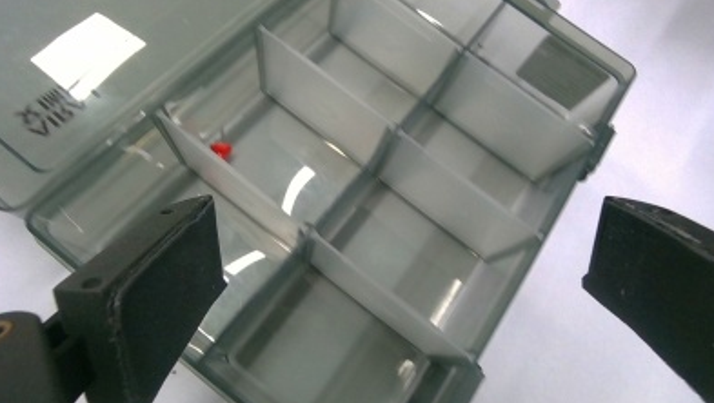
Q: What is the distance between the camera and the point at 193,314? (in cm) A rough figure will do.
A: 8
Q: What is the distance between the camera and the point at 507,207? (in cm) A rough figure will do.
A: 19
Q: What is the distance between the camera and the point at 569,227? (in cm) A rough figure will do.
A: 19
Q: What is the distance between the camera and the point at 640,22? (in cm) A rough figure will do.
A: 25
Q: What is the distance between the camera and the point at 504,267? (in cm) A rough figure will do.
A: 16
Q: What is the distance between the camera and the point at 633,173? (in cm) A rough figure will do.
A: 21
